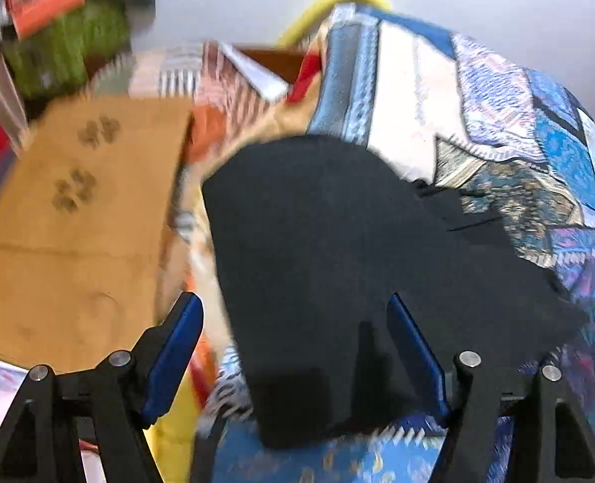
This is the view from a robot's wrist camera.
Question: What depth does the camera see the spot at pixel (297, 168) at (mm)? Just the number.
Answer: 241

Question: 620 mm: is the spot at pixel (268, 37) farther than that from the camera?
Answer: yes

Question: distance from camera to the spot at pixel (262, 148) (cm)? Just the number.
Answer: 25.5

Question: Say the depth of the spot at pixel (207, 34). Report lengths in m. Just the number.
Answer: 1.076

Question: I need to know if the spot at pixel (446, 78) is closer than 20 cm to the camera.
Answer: no

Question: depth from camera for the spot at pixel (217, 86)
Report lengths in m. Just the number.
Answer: 0.629

